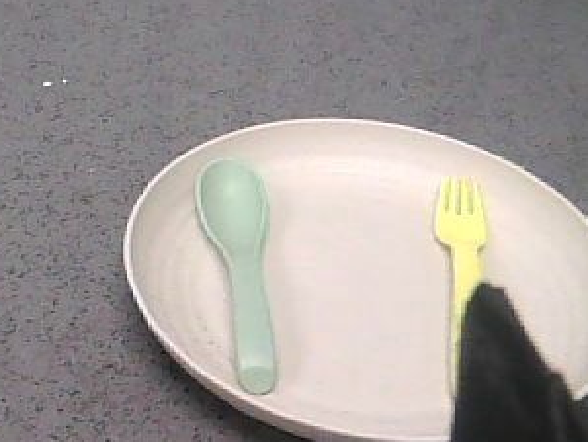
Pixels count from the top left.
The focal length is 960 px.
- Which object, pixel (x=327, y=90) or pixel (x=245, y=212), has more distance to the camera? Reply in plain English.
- Pixel (x=327, y=90) sits farther back.
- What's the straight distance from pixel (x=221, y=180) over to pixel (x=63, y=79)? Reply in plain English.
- I'd say 7.1 inches.
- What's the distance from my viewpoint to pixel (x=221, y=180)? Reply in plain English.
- Depth: 19.1 inches.
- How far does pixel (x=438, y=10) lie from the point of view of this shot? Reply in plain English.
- About 28.7 inches.
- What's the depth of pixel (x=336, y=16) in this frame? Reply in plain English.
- Depth: 28.0 inches.
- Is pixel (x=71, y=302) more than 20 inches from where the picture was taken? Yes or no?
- no
